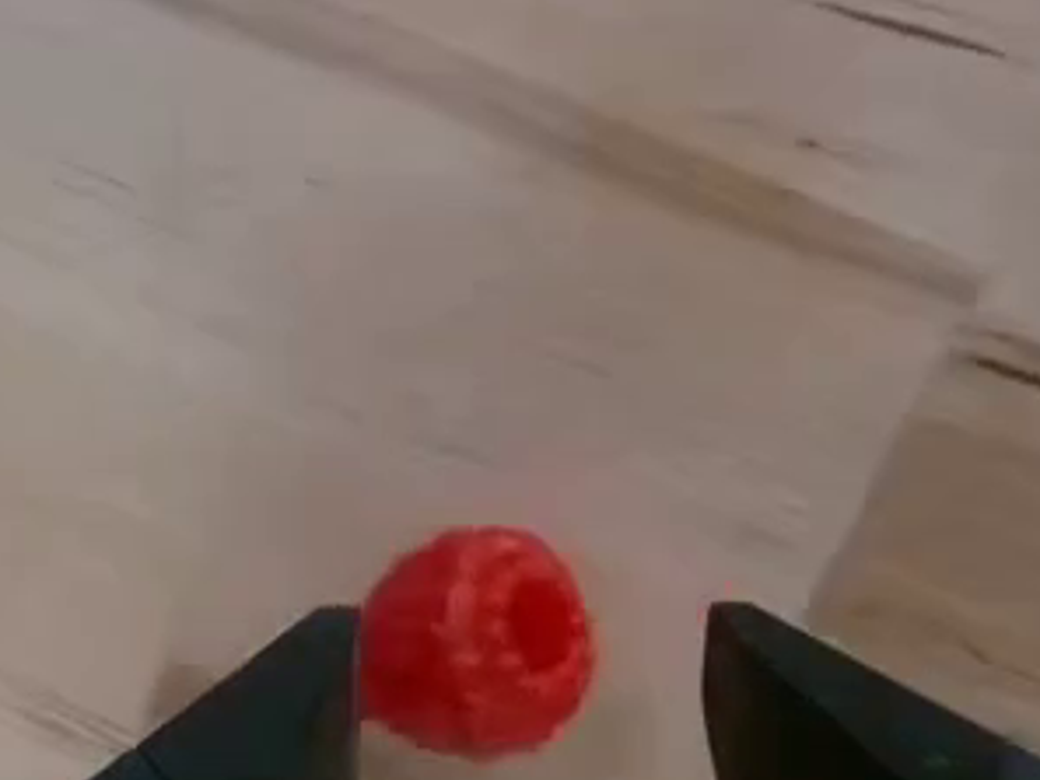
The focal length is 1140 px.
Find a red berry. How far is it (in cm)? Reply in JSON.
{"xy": [474, 613], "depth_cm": 11.5}
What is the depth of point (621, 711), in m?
0.126
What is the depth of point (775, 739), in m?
0.087
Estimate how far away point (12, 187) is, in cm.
12.5
